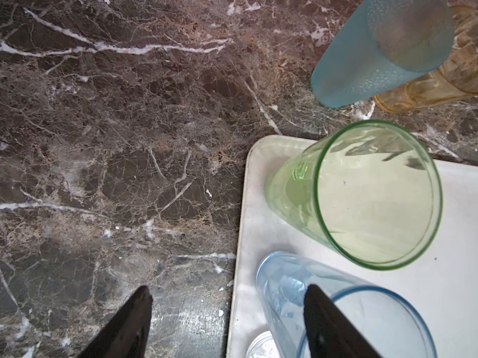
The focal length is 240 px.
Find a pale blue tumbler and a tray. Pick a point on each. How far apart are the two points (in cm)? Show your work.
Pale blue tumbler: pixel (394, 42), depth ~ 18.6 cm
Tray: pixel (468, 284), depth ~ 29.4 cm
Gap across the image ~ 28.7 cm
Depth gap = 29.4 - 18.6 = 10.8 cm
Total distance = sqrt(gap across the image**2 + depth gap**2) = sqrt(28.7**2 + 10.8**2) = 30.7 cm
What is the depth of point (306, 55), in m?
0.303
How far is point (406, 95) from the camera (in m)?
0.259
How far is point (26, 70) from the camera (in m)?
0.260
